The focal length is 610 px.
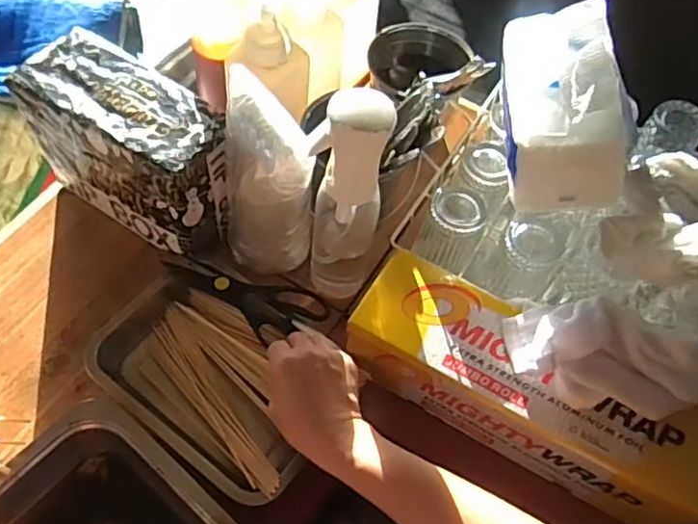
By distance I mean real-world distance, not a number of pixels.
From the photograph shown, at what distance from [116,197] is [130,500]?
0.34 metres

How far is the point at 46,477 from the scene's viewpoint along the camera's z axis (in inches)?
22.71

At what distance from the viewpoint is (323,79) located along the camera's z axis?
0.81 metres

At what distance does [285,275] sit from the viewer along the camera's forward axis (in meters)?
0.75

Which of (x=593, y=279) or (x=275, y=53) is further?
(x=275, y=53)

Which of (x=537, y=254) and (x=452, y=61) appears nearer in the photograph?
(x=537, y=254)

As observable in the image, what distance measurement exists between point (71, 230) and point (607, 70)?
2.074 feet

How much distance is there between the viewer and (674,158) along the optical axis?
608mm

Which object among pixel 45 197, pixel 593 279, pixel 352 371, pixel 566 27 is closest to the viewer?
pixel 352 371

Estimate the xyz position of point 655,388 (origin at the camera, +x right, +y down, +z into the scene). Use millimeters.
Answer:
(279, 116, 561)

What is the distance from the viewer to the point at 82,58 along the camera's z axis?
67.7cm

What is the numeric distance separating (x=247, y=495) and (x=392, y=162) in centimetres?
37.7

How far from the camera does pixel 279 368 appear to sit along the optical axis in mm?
506

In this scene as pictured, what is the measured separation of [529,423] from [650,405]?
0.364ft

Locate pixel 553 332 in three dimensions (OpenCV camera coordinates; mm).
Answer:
(180, 63, 542)

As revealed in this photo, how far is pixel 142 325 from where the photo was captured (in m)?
0.68

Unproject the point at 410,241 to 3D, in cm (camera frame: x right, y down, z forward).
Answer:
(7.2, -2.4, 72.0)

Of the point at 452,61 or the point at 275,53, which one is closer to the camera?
the point at 275,53

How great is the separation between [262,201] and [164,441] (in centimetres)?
25.8

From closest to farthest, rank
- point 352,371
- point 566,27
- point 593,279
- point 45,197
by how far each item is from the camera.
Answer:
point 352,371 < point 593,279 < point 566,27 < point 45,197

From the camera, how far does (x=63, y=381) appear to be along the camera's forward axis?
648 mm

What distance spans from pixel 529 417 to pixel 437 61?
19.70 inches

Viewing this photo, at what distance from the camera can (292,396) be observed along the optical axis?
0.50 meters
